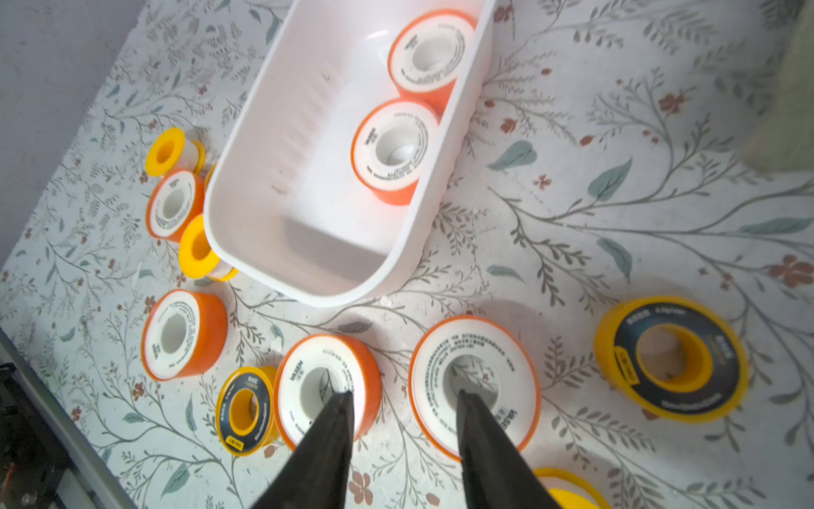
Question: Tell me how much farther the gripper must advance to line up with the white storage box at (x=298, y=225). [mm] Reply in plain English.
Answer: Along the tool axis, the white storage box at (x=298, y=225) sits beyond the tool tip by 172 mm.

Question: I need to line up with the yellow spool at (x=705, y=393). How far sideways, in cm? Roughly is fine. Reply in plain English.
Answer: To line the gripper up with the yellow spool at (x=705, y=393), it needs to move 14 cm right.

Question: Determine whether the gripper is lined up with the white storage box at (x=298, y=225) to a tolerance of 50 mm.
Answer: no

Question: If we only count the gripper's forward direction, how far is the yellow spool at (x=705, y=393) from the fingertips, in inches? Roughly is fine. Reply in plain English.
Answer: To be level with the yellow spool at (x=705, y=393), the gripper must still advance 1 in.

